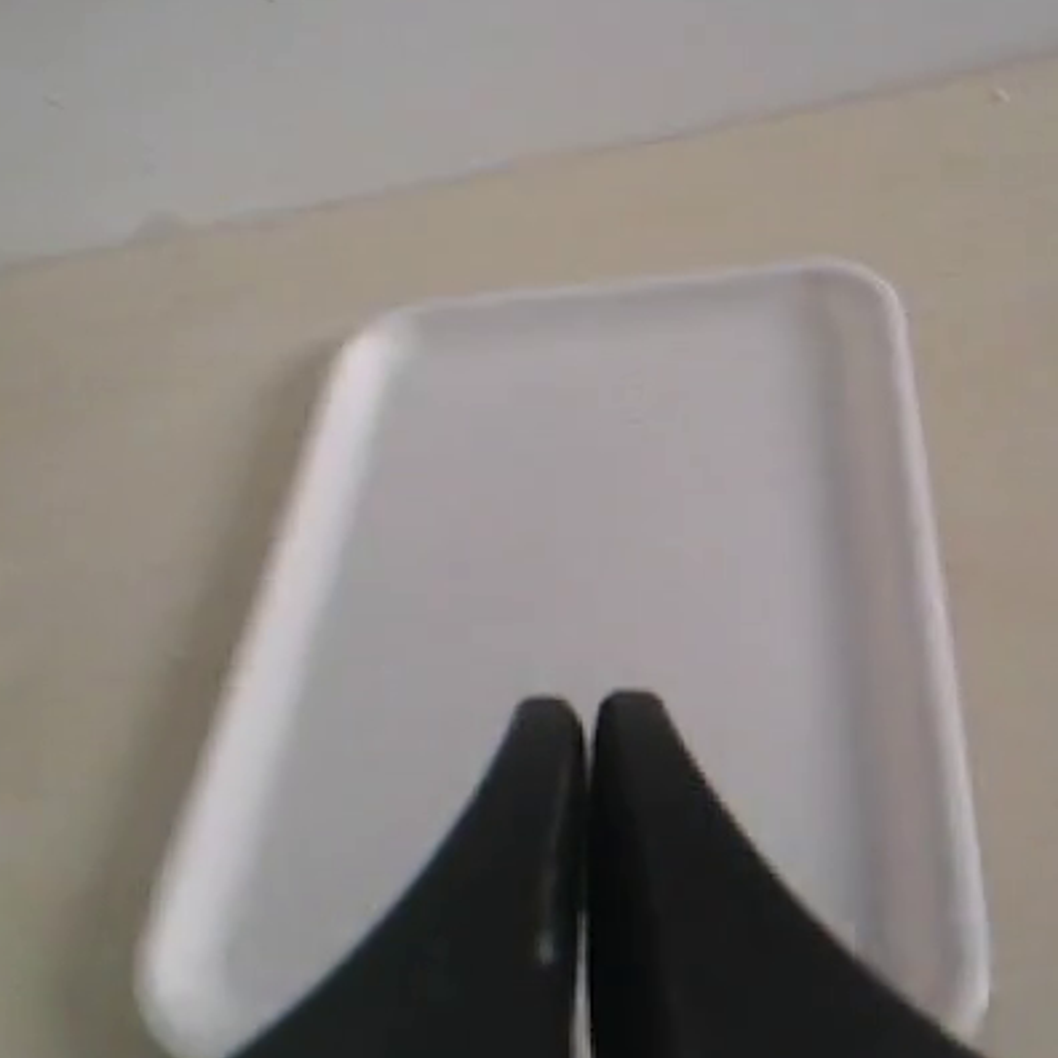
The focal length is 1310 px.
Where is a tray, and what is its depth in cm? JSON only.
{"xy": [578, 495], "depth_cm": 41.5}
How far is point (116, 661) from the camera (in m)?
0.405
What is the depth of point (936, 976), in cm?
28.6
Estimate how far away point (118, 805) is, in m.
0.366
